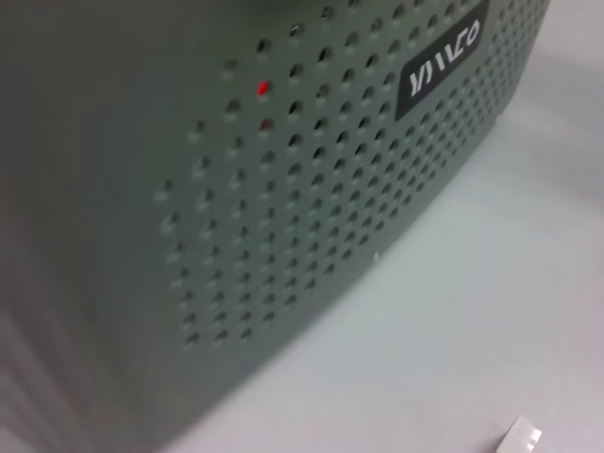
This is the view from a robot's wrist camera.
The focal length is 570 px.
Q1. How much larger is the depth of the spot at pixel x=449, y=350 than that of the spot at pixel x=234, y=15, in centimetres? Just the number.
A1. 12.9

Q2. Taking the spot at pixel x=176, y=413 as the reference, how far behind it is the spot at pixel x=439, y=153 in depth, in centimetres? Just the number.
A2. 5.6

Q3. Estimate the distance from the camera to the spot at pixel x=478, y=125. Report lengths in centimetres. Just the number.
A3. 27.4

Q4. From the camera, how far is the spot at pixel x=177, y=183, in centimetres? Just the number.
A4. 12.4

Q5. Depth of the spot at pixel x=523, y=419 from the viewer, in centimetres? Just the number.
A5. 21.7

